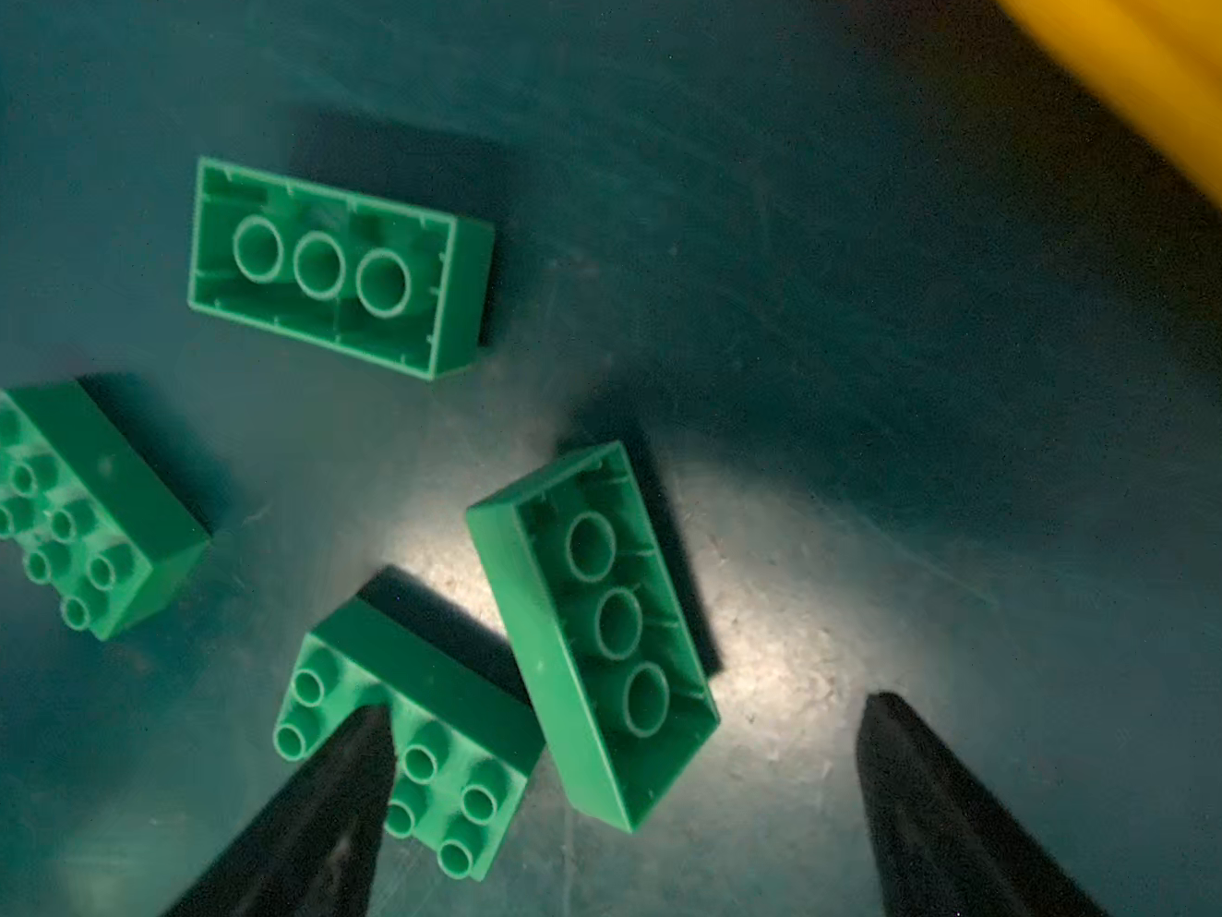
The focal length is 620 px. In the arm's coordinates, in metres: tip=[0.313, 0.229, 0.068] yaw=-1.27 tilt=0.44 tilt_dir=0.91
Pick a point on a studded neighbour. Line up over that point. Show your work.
Studded neighbour: pixel (421, 675)
Where the gripper would land: (637, 626)
Offset right in the picture: about -0.056 m
Offset up in the picture: about -0.022 m
Picture right, in the arm's axes = (cos(yaw), sin(yaw)) = (cos(-1.27), sin(-1.27)) = (0.296, -0.955)
Picture up, in the arm's axes = (-sin(yaw), cos(yaw)) = (0.955, 0.296)
Move = offset right * picture right + offset up * picture up = -0.056 * (0.296, -0.955) + (-0.022) * (0.955, 0.296) = (-0.038, 0.047) m
Target = tip + move = (0.313, 0.229) + (-0.038, 0.047) = (0.275, 0.276) m
Length of the move = sqrt((-0.038)^2 + 0.047^2) = 0.060 m
Lined up before the move (within 0.02 m)? 0.060 >= 0.02, so no
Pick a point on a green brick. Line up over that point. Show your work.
Green brick: pixel (594, 627)
Where the gripper would land: (637, 626)
Offset right in the picture: about -0.008 m
Offset up in the picture: about 0.002 m
Picture right, in the arm's axes = (cos(yaw), sin(yaw)) = (cos(-1.27), sin(-1.27)) = (0.296, -0.955)
Picture up, in the arm's axes = (-sin(yaw), cos(yaw)) = (0.955, 0.296)
Move = offset right * picture right + offset up * picture up = -0.008 * (0.296, -0.955) + 0.002 * (0.955, 0.296) = (0.000, 0.008) m
Target = tip + move = (0.313, 0.229) + (0.000, 0.008) = (0.313, 0.237) m
Length of the move = sqrt(0.000^2 + 0.008^2) = 0.008 m
Lined up before the move (within 0.02 m)? 0.008 < 0.02, so yes
